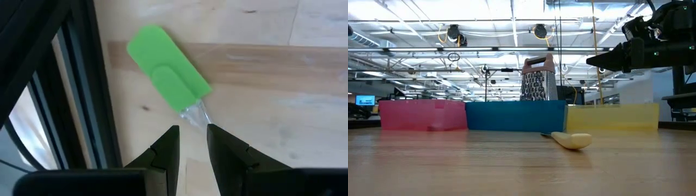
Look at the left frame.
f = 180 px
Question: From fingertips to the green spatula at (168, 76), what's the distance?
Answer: Around 0.049 m, I'd say.

